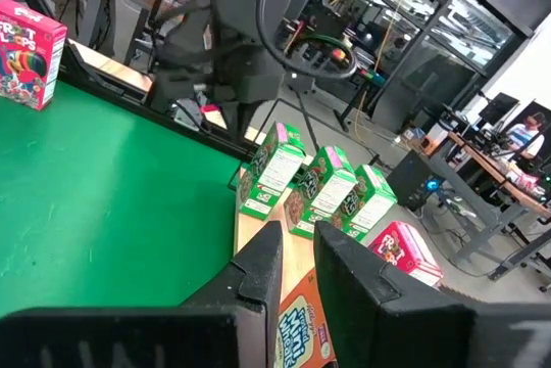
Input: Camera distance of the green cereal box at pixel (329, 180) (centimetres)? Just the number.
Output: 44.7
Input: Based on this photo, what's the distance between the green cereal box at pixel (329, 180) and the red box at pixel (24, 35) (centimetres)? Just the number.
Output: 43.1
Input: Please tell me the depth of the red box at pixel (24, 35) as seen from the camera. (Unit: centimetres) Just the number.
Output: 41.8
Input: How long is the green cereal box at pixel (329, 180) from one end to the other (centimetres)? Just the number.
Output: 13.4
